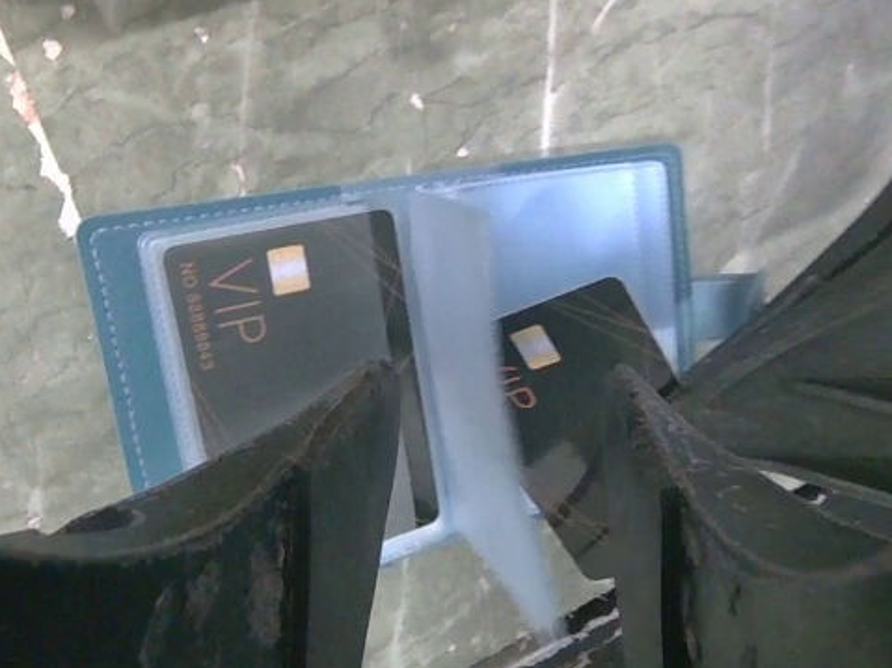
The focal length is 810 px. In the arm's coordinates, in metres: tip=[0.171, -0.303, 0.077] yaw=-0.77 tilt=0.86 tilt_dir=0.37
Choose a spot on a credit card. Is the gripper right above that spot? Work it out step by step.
Credit card: pixel (570, 374)
Going straight down, the gripper lands at: (400, 319)
Gap right in the image ≈ 0.031 m
Gap up in the image ≈ -0.009 m
Image right, in the arm's axes = (cos(yaw), sin(yaw)) = (cos(-0.77), sin(-0.77)) = (0.718, -0.696)
Image up, in the arm's axes = (-sin(yaw), cos(yaw)) = (0.696, 0.718)
Move = gap right × image right + gap up × image up = 0.031 × (0.718, -0.696) + (-0.009) × (0.696, 0.718) = (0.016, -0.028) m
New position = tip + move = (0.171, -0.303) + (0.016, -0.028) = (0.187, -0.331) m
Distance to move = √(0.016² + (-0.028)²) = 0.032 m
Lined up (within 0.02 m)? 0.032 ≥ 0.02, so no
